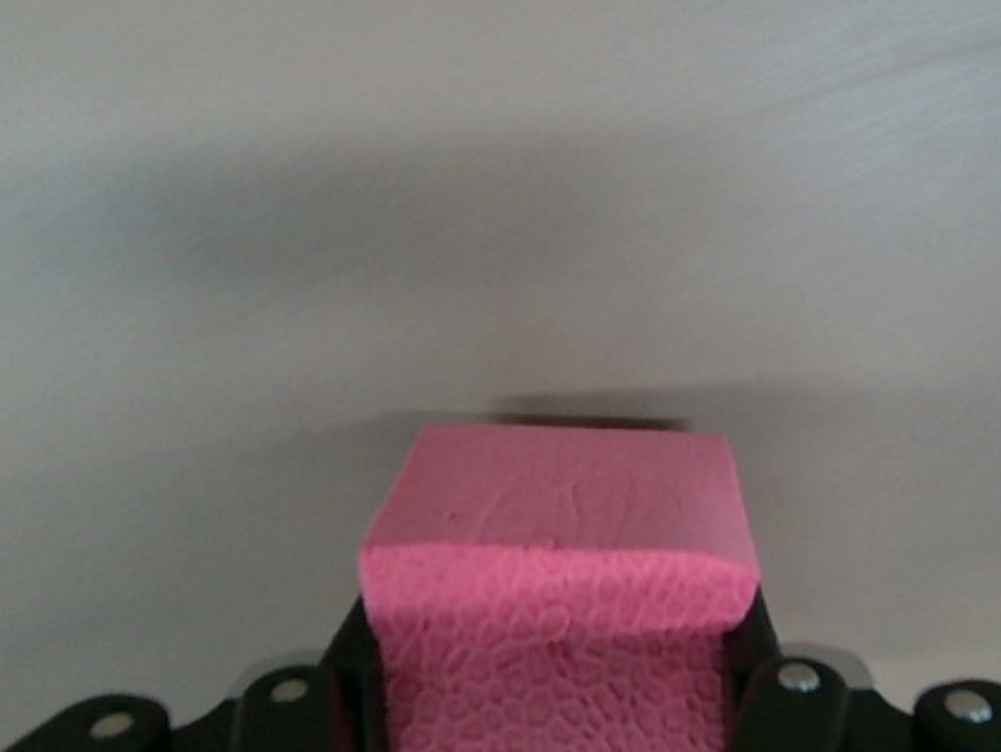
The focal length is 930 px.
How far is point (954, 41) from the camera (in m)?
0.19
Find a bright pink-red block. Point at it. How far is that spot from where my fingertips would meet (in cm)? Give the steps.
Where the fingertips would meet: pixel (564, 597), depth ≈ 16.4 cm
Bright pink-red block: pixel (559, 578), depth ≈ 12.9 cm
Ahead = object depth - fingertip depth = 12.9 - 16.4 = -3.5 cm
Right of the fingertips ≈ 0.1 cm
Down from the fingertips ≈ -1.5 cm
Total distance = √(ahead² + right² + down²) = √((-3.5)² + 0.1² + (-1.5)²) = 3.8 cm
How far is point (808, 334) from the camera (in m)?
0.20
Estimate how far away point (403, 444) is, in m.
0.20
